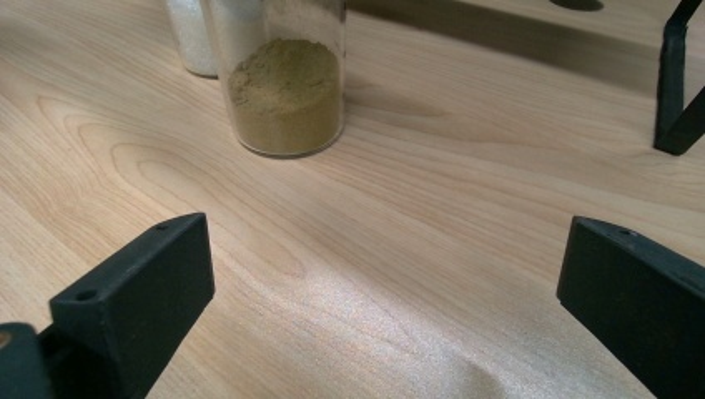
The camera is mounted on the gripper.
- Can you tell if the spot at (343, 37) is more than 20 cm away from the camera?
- no
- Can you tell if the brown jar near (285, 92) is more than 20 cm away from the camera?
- no
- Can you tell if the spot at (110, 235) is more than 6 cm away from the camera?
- yes
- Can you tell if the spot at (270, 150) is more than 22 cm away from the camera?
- no
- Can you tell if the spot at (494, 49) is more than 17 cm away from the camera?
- yes
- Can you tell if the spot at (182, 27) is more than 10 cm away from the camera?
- yes
